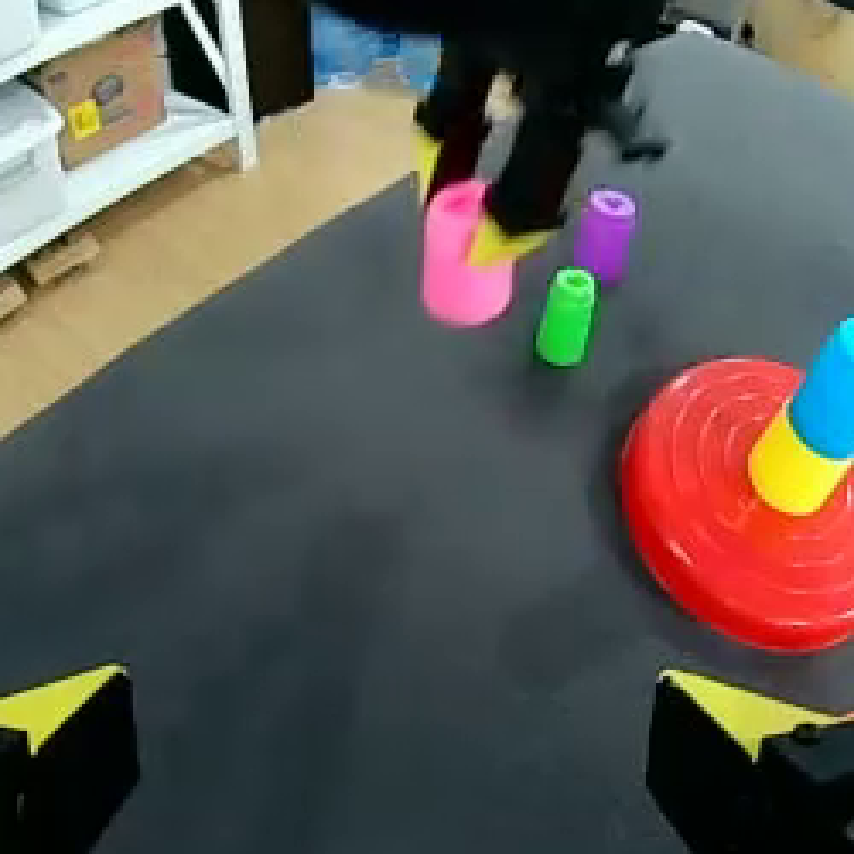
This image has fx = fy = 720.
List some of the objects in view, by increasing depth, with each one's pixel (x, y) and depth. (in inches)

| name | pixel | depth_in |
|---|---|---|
| yellow cylinder | [794, 479] | 12.1 |
| green cylinder | [565, 326] | 15.5 |
| purple cylinder | [606, 223] | 16.7 |
| brown cardboard box | [111, 90] | 58.7 |
| brown cardboard box | [70, 254] | 59.4 |

